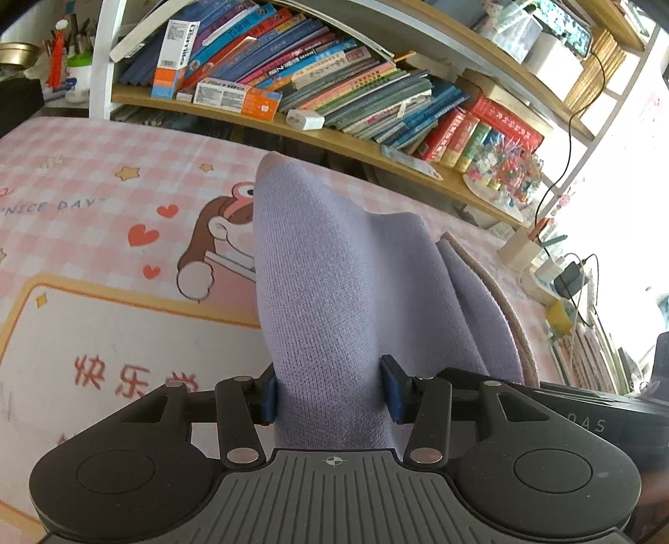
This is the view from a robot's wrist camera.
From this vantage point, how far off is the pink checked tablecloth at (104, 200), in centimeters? Around 27 cm
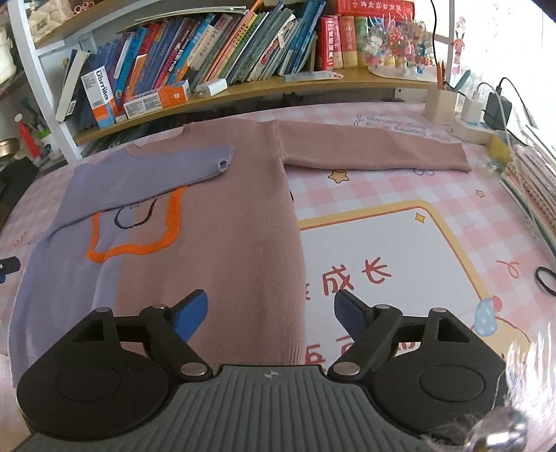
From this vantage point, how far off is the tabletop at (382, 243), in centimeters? Around 23 cm
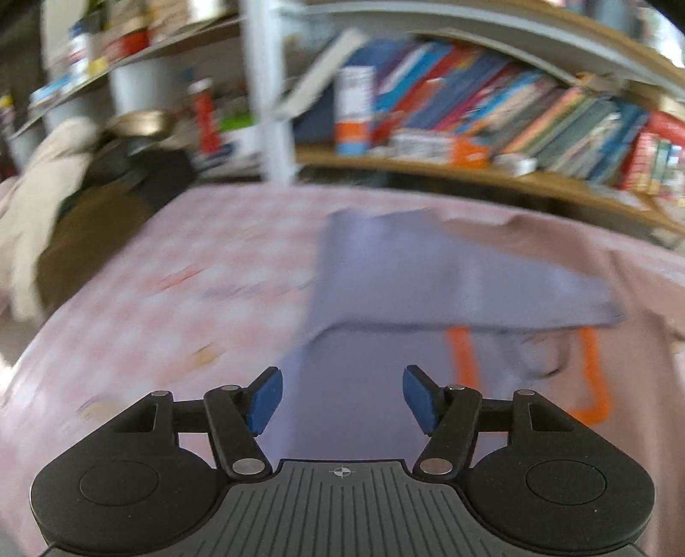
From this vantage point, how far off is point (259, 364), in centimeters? Around 24 cm
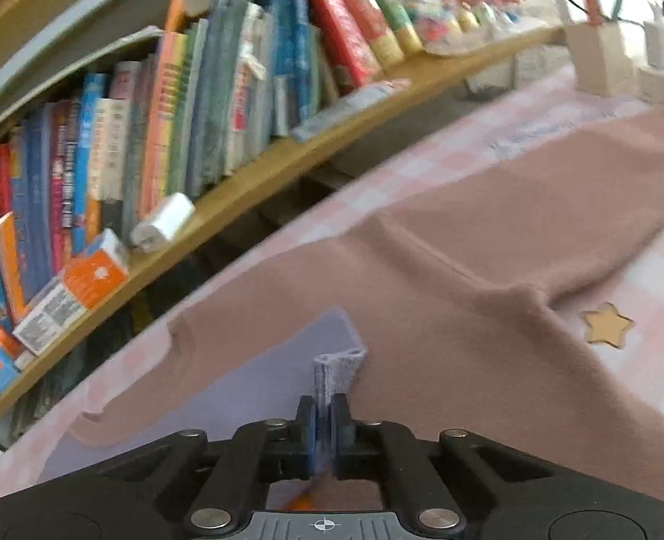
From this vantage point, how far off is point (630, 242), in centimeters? Around 16 cm
